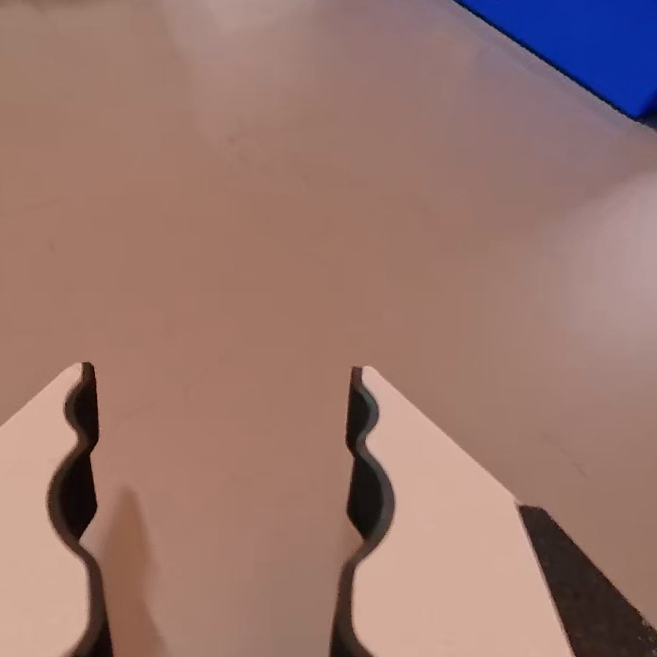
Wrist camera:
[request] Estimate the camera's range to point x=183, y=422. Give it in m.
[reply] Its depth is about 0.195 m.
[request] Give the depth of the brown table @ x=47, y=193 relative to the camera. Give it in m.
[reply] 0.251 m, roughly.
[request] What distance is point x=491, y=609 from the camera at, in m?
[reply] Roughly 0.076 m from the viewpoint.
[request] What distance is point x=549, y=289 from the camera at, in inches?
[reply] It's about 11.3 in away.
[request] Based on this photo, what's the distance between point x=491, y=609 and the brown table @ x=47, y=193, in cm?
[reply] ~23.9 cm
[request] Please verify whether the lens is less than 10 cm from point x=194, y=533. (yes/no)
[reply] no
